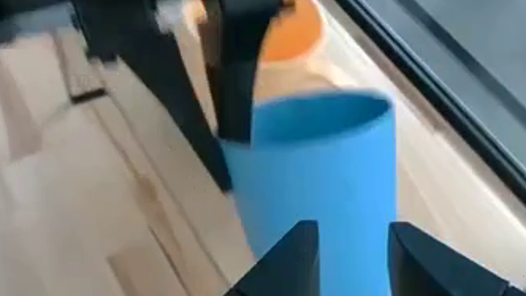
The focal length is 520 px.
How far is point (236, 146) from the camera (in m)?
0.198
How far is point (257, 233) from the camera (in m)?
0.219
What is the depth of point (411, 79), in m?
0.649
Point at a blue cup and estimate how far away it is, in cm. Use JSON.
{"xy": [314, 171], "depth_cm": 19.3}
